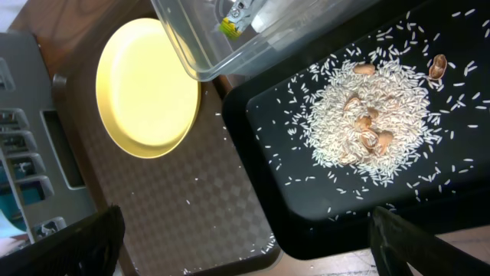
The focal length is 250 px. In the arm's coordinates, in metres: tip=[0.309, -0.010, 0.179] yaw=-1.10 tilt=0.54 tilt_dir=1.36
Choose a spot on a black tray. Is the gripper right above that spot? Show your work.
Black tray: at (311, 237)
Spot straight below the gripper: (317, 154)
Error right in the image: about -0.002 m
Error up in the image: about -0.091 m
Image right, in the arm's axes = (cos(yaw), sin(yaw)) = (cos(-1.10), sin(-1.10)) = (0.454, -0.891)
Image up, in the arm's axes = (-sin(yaw), cos(yaw)) = (0.891, 0.454)
Move = error right * image right + error up * image up = -0.002 * (0.454, -0.891) + (-0.091) * (0.891, 0.454) = (-0.082, -0.040) m
Goal = tip + move = (0.309, -0.010) + (-0.082, -0.040) = (0.227, -0.050) m
Length of the move = sqrt((-0.082)^2 + (-0.040)^2) = 0.091 m
Lined up (within 0.02 m)? 0.091 >= 0.02, so no
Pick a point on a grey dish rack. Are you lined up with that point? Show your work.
Grey dish rack: at (36, 156)
Spot straight below the gripper: (317, 154)
Error right in the image: about -0.420 m
Error up in the image: about -0.027 m
Image right, in the arm's axes = (cos(yaw), sin(yaw)) = (cos(-1.10), sin(-1.10)) = (0.454, -0.891)
Image up, in the arm's axes = (-sin(yaw), cos(yaw)) = (0.891, 0.454)
Move = error right * image right + error up * image up = -0.420 * (0.454, -0.891) + (-0.027) * (0.891, 0.454) = (-0.215, 0.362) m
Goal = tip + move = (0.309, -0.010) + (-0.215, 0.362) = (0.094, 0.352) m
Length of the move = sqrt((-0.215)^2 + 0.362^2) = 0.421 m
Lined up (within 0.02 m)? 0.421 >= 0.02, so no
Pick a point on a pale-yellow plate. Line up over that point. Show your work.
Pale-yellow plate: at (148, 94)
Spot straight below the gripper: (317, 154)
Error right in the image: about -0.232 m
Error up in the image: about 0.069 m
Image right, in the arm's axes = (cos(yaw), sin(yaw)) = (cos(-1.10), sin(-1.10)) = (0.454, -0.891)
Image up, in the arm's axes = (-sin(yaw), cos(yaw)) = (0.891, 0.454)
Move = error right * image right + error up * image up = -0.232 * (0.454, -0.891) + 0.069 * (0.891, 0.454) = (-0.044, 0.238) m
Goal = tip + move = (0.309, -0.010) + (-0.044, 0.238) = (0.265, 0.228) m
Length of the move = sqrt((-0.044)^2 + 0.238^2) = 0.242 m
Already lined up (within 0.02 m)? 0.242 >= 0.02, so no
